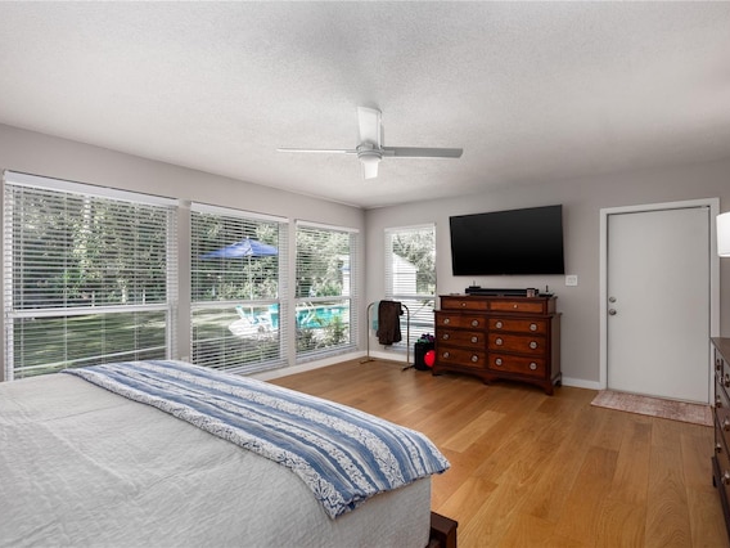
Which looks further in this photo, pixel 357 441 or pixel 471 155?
pixel 471 155

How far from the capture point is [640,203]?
4.01 meters

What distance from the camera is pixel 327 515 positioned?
1050 mm

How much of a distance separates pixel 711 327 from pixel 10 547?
4946 mm

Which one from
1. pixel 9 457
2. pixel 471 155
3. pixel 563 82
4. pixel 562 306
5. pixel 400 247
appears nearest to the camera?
pixel 9 457

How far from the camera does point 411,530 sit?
4.32 feet

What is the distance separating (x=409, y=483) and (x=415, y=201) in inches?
187

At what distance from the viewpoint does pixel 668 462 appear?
2.57 m

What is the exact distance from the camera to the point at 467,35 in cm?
182

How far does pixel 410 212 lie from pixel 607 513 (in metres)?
4.39

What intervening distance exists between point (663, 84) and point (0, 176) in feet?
15.0

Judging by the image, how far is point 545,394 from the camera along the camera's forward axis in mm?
4114

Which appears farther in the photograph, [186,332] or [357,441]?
[186,332]

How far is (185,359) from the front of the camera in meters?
4.05

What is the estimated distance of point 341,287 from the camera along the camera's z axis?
5961 mm

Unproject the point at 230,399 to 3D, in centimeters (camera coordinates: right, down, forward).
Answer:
(-59, 55, 171)

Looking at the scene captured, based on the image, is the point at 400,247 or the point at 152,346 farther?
the point at 400,247

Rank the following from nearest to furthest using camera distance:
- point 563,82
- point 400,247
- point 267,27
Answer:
point 267,27, point 563,82, point 400,247

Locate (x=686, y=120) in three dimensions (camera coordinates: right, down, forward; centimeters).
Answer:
(232, -111, 273)

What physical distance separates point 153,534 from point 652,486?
2695 mm

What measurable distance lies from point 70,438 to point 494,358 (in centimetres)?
398

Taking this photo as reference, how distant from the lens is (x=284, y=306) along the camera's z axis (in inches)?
199

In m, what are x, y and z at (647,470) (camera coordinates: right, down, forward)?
(1.83, 1.27, 2.48)
